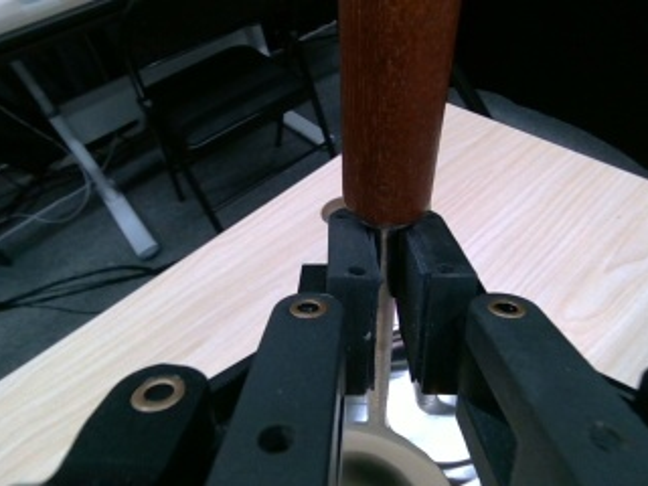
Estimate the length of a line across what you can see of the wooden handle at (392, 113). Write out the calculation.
True size ≈ 1.9 cm
Edges: (343, 113), (442, 113)
Size in the image = 442 - 343 = 99 px
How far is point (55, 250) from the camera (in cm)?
151.8
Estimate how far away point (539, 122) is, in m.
1.368
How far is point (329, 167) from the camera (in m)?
0.578
